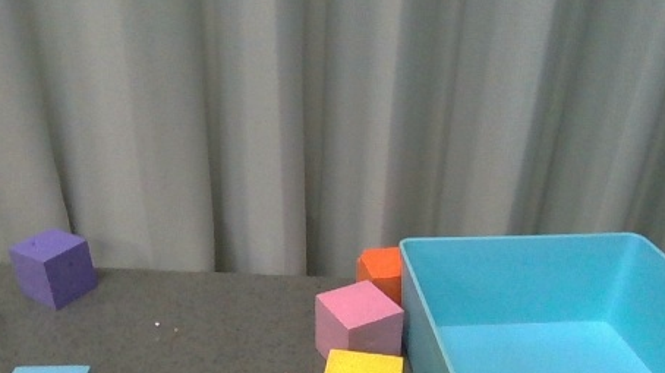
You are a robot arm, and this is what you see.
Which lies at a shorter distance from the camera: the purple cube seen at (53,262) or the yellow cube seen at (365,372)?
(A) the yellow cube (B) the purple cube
A
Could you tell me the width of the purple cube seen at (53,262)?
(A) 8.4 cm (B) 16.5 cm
A
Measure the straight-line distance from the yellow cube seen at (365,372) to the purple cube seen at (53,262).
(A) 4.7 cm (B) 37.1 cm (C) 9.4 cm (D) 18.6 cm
B
